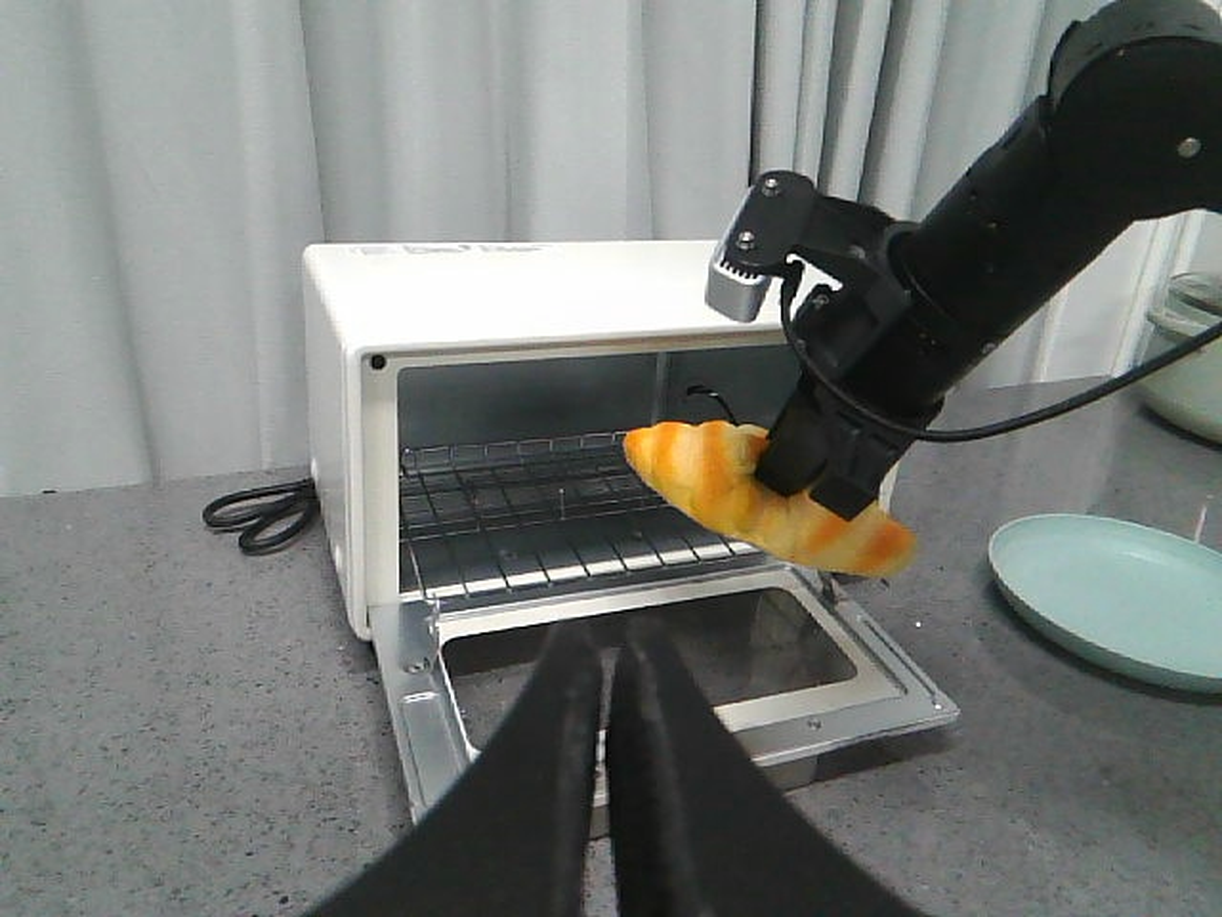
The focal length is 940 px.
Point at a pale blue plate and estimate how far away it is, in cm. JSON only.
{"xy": [1127, 593], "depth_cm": 67.6}
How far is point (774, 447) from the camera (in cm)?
42.9
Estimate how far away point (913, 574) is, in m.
0.689
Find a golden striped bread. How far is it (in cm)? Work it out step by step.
Position in the image: (701, 467)
Edges: (655, 426), (880, 574)
Span in the image = √((880 − 655)² + (574 − 426)²) = 269 px
True span ≈ 13.3 cm
Depth = focal length × true span ÷ span in the image = 940 × 13.3 ÷ 269 = 46.5 cm
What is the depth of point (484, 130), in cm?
75.2
